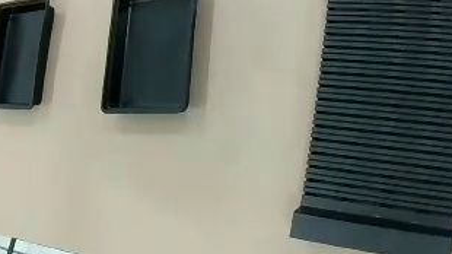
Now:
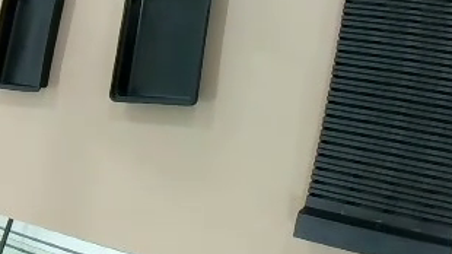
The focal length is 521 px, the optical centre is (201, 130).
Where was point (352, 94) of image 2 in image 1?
[341, 89]
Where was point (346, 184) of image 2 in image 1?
[341, 181]
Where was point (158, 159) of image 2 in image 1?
[152, 169]
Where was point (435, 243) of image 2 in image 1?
[435, 234]
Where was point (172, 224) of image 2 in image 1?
[170, 232]
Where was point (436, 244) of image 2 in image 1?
[437, 235]
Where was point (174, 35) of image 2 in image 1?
[162, 44]
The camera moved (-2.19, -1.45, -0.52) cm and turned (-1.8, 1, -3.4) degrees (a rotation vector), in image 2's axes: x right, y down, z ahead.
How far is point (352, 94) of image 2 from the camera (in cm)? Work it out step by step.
Same point in image 1: (341, 89)
Lens distortion: small
Corrected for the turn = (341, 89) rotated by (1.8, -1, 3.4) degrees = (334, 81)
Parallax in x = 334 - 352 = -18 px
Pixels from centre = 334 - 201 = 133 px
Depth = (focal length × move right - pixels from centre × move ahead) / parallax = (521 × (-2.19) - 133 × (-0.52)) / (-18) = (-1140.99 - (-69.16)) / (-18) = -1071.83 / (-18) = 59.5 cm
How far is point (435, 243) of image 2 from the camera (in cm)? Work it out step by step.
Same point in image 1: (435, 234)
Lens distortion: too large to triangulate
Depth ≈ 50.8 cm
